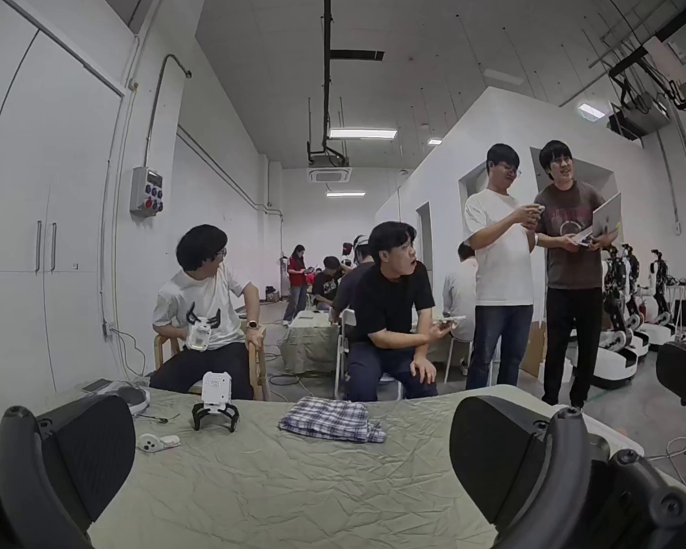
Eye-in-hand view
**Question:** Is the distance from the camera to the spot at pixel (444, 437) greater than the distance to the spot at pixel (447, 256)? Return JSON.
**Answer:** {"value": false}

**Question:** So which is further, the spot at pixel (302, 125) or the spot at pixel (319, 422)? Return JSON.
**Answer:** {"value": "spot at pixel (302, 125)"}

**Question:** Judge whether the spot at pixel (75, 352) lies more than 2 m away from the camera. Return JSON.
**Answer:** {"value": false}

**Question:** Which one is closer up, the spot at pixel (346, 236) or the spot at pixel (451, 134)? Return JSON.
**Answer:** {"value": "spot at pixel (451, 134)"}

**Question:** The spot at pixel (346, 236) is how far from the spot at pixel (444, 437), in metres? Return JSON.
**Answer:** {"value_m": 8.25}

